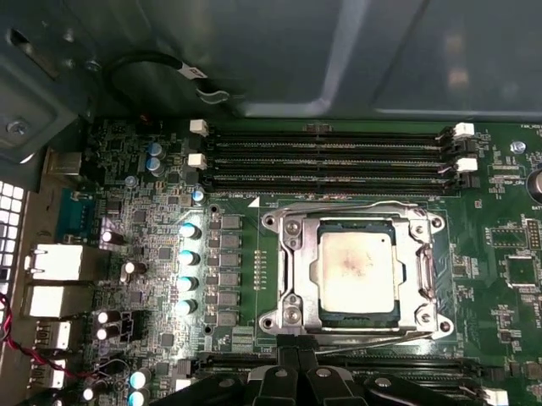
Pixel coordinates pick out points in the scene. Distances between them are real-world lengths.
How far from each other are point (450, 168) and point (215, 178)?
0.131 metres

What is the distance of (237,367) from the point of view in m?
0.172

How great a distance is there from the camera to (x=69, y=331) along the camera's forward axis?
16.6cm

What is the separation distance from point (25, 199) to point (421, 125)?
8.49 inches

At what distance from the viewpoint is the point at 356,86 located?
172 mm

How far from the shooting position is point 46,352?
164 millimetres

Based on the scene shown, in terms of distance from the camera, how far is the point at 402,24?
0.129 metres

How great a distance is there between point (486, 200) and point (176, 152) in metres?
0.183

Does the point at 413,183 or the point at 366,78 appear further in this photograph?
the point at 413,183

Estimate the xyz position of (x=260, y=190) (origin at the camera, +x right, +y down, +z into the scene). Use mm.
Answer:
(-5, -10, 193)

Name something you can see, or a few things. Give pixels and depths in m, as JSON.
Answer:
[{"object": "flat square silvery-grey cpu", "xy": [354, 271], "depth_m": 0.177}, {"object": "thin silver metal cpu cover", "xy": [299, 272], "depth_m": 0.179}]

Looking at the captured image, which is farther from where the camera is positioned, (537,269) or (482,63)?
(537,269)

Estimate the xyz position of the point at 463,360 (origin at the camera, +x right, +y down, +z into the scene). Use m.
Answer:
(0.100, 0.079, 0.171)

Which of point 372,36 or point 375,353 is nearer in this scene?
point 372,36

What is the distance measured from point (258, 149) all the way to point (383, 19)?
9.4 centimetres

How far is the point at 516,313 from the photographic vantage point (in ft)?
0.586

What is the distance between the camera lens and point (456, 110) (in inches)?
7.61

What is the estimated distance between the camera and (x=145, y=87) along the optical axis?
17.5 cm
